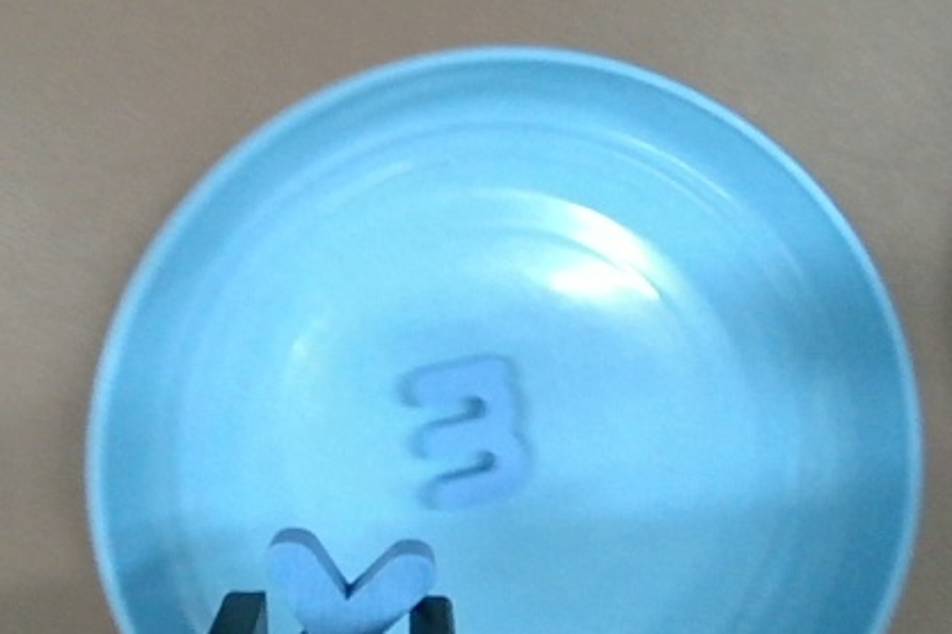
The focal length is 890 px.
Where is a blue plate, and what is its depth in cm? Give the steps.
Location: (513, 310)
Edge pixels: (118, 317), (919, 467)
Apparent size = √((919 - 118)² + (467 - 317)²) = 815 px
Physical size ≈ 19.7 cm
Depth = focal length × physical size / apparent size = 890 × 19.7 / 815 = 21.5 cm
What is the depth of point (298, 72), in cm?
22.8
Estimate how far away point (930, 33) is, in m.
0.234
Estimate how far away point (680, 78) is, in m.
0.233
